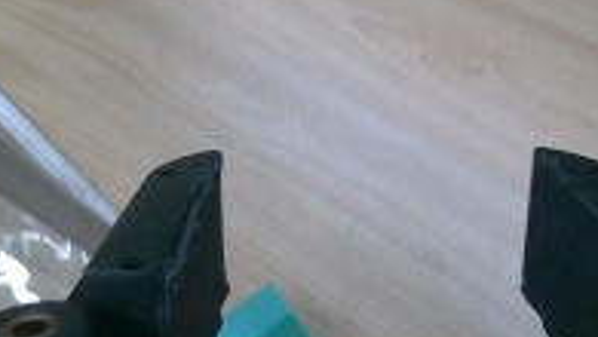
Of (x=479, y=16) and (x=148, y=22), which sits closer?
(x=479, y=16)

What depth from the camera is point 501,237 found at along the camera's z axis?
242 millimetres

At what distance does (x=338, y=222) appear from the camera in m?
0.256

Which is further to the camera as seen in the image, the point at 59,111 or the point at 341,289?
the point at 59,111

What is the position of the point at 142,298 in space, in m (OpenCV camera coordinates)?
(-0.016, 0.014, 0.071)

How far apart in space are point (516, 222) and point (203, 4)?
7.03 inches

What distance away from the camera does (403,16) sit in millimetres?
299

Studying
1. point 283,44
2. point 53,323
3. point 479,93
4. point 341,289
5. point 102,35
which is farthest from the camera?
point 102,35

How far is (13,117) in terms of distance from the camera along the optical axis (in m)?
0.303

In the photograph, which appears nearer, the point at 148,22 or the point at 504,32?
the point at 504,32

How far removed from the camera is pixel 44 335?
67mm

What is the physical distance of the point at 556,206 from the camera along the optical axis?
0.302ft

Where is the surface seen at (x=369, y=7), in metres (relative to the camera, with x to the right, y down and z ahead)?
(0.033, -0.074, 0.305)

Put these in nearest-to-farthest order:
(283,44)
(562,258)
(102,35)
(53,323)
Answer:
(53,323), (562,258), (283,44), (102,35)

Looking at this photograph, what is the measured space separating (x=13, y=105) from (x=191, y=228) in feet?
0.842

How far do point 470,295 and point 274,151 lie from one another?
9.7 centimetres

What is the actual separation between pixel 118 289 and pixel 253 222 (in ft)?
0.625

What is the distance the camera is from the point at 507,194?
0.250 meters

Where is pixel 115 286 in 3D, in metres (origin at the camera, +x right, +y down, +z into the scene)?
(-0.019, 0.012, 0.072)

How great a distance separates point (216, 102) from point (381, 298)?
114 mm

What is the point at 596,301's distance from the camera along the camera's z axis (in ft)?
0.268

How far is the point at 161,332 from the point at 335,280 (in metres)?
0.177

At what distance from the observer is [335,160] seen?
26.9 centimetres
